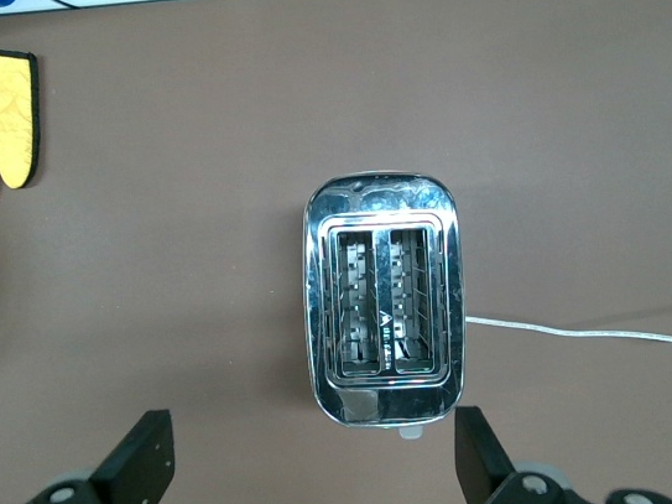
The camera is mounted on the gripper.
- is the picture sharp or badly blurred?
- fairly sharp
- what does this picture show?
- a shiny two-slot toaster with a white cord sits on a plain brownish-grey surface, with a yellow item with dark trim at the left edge and black gripper fingers at the bottom.
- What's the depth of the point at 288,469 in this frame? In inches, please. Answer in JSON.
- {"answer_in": 25.4}
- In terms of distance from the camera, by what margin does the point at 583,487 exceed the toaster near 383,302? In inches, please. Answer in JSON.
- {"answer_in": 6.8}
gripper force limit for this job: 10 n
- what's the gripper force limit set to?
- 10 n
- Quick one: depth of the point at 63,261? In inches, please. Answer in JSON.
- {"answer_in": 25.6}
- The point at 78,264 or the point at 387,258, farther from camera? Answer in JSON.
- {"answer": "point at 78,264"}
